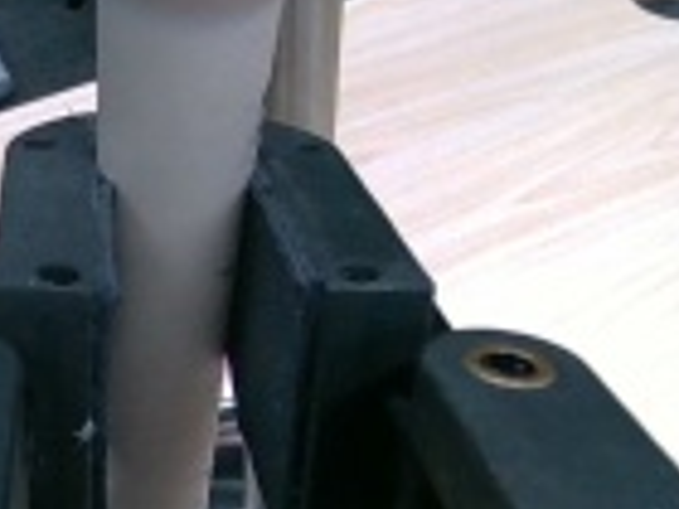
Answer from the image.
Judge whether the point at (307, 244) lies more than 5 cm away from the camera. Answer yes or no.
yes

